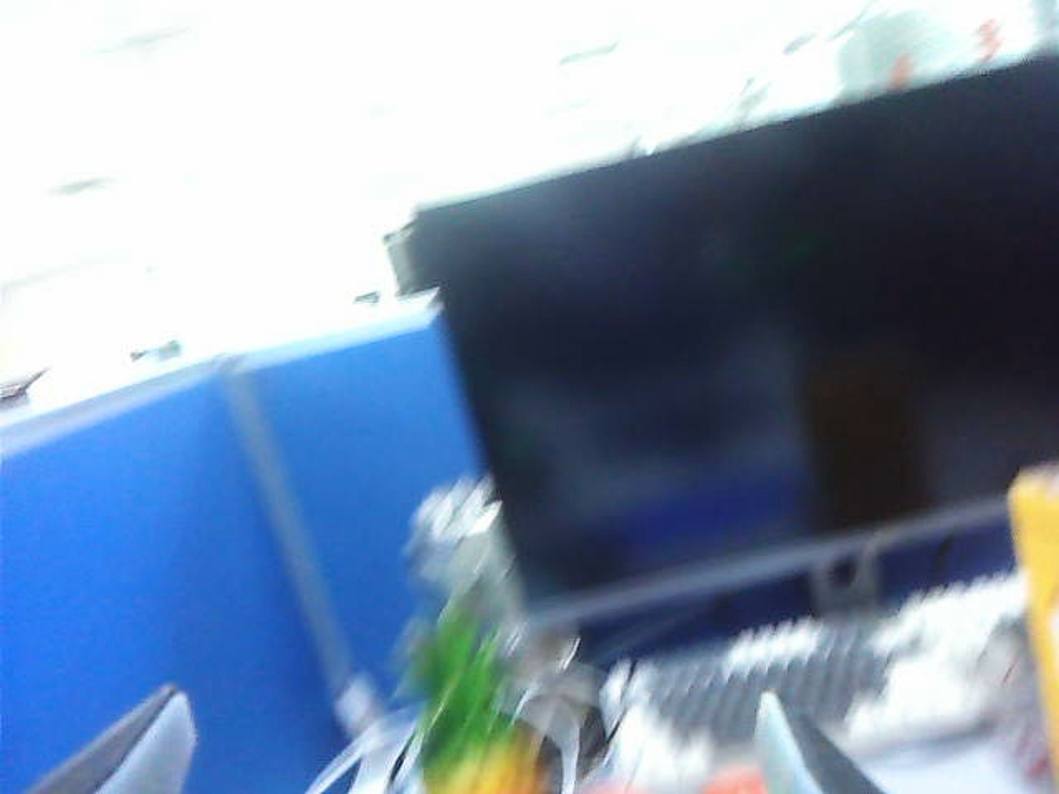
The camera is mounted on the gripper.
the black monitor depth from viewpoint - 23.2 in
